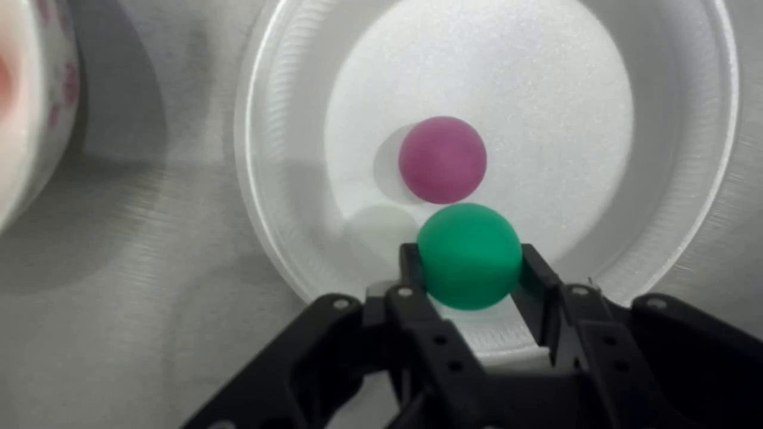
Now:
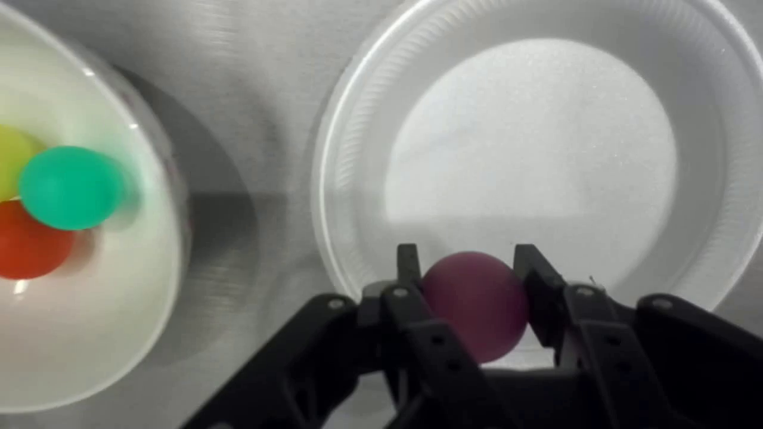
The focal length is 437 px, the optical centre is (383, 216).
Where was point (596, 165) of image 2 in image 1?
[551, 128]
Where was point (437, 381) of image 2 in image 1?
on the gripper
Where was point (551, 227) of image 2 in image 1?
[495, 189]
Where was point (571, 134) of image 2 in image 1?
[530, 87]
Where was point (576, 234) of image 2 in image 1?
[519, 201]
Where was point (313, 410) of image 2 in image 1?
on the gripper
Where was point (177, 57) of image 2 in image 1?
out of view
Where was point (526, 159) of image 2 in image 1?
[479, 108]
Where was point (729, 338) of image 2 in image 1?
on the gripper
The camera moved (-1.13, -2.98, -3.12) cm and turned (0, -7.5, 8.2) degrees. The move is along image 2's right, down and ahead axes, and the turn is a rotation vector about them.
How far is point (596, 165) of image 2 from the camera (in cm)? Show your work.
Same point in image 1: (551, 128)
Lens distortion: small
Corrected for the turn = (551, 128) rotated by (0, 7.5, -8.2) degrees = (605, 94)
Parallax in y = 94 - 165 = -71 px
Pixels from centre = 94 - 216 = -122 px
Depth = (focal length * move down - pixels from centre * move ahead) / parallax = (437 * (-2.98) - (-122) * (-3.12)) / (-71) = (-1302.26 - 380.64) / (-71) = -1682.9 / (-71) = 23.7 cm
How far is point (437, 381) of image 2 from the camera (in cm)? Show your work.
Same point in image 1: it moves with the camera, so can't triangulate
Depth by eye: about 8.5 cm
